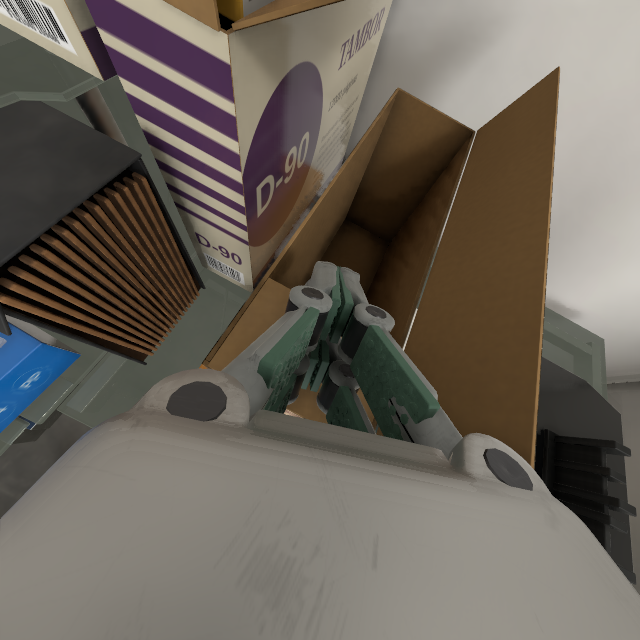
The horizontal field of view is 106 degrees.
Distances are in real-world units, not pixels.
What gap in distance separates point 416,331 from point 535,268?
2.84 inches

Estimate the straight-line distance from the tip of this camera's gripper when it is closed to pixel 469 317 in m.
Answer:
0.087

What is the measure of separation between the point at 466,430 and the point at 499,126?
1.053 feet

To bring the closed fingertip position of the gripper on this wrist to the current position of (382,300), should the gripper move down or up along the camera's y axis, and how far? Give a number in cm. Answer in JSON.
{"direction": "up", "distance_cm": 2.3}

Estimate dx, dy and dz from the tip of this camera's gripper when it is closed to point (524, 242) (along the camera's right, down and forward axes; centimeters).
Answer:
(11.9, -4.5, 1.3)

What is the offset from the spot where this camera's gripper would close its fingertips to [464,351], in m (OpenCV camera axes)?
(0.077, 0.018, 0.002)

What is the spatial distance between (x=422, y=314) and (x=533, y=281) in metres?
0.065

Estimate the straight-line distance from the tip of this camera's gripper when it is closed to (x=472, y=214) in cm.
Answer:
16.8

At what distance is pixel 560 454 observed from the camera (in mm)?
433

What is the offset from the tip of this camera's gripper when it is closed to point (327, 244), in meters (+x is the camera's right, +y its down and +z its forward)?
(0.011, -0.134, 0.300)

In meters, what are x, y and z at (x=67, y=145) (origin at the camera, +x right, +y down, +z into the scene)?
(-0.201, -0.139, 0.190)

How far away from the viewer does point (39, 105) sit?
19.8 centimetres

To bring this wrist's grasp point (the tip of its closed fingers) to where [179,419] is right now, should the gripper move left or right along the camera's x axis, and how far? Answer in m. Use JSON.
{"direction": "left", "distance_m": 0.022}

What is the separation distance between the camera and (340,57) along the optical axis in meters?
0.286

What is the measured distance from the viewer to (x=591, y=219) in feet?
1.577

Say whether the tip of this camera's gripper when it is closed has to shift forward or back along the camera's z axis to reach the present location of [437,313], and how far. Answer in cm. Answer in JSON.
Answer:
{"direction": "forward", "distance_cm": 3.5}

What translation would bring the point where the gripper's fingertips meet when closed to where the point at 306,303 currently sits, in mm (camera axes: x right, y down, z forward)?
(-7, -4, -50)

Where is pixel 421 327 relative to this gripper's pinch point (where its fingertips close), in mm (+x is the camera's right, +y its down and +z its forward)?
(69, 6, 39)

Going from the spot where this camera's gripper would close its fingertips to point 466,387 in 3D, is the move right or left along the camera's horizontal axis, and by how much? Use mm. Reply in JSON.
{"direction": "right", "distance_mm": 70}

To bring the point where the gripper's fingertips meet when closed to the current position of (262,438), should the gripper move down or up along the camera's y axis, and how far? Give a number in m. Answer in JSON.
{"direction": "down", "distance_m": 0.018}
